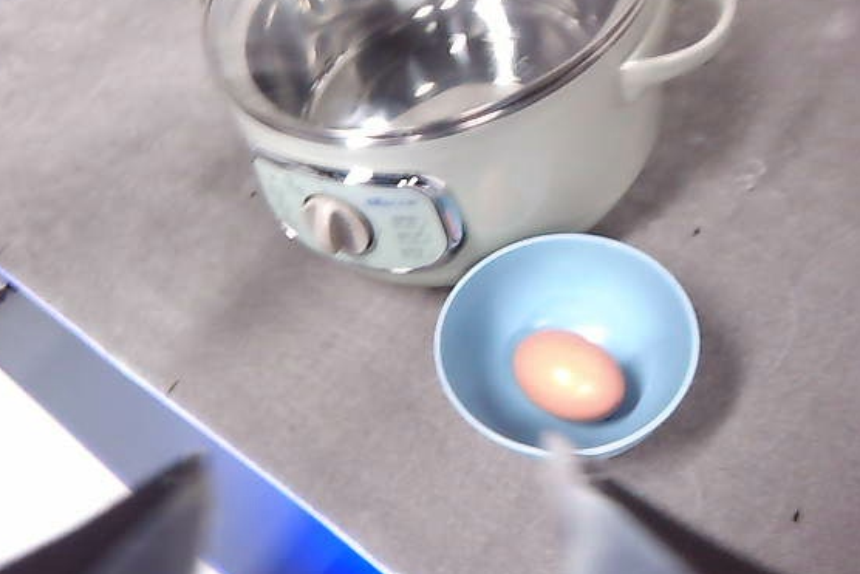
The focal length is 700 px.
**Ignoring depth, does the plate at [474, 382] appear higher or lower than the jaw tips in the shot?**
The plate at [474, 382] is higher in the shot.

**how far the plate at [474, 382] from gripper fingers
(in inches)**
The straight-line distance between the gripper tips and the plate is 9.1 inches.

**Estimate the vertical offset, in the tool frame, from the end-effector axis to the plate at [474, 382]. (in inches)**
The up/down offset of the plate at [474, 382] from the tool axis, in the gripper's frame, is 3.2 inches down.

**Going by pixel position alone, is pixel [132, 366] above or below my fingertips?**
Pixel [132, 366] appears above the fingertips in the image.

